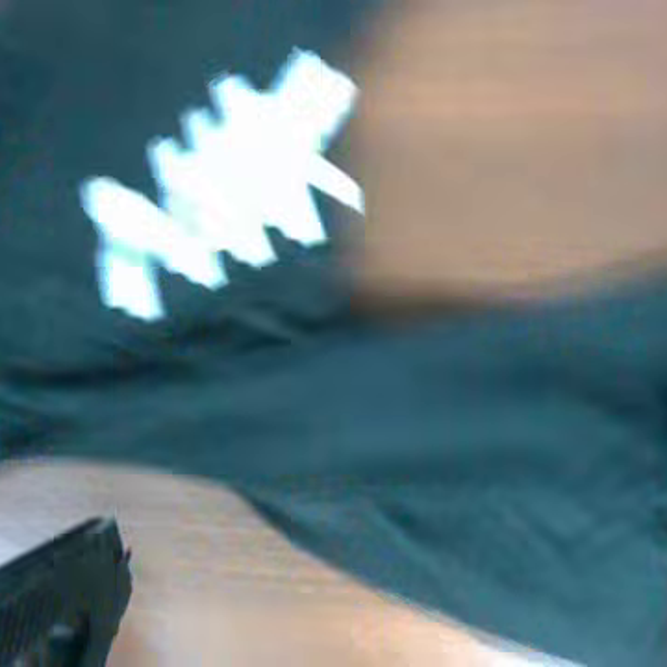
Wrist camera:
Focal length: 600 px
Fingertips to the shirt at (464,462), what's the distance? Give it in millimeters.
259
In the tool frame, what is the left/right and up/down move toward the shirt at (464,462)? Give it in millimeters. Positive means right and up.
[33, -142]
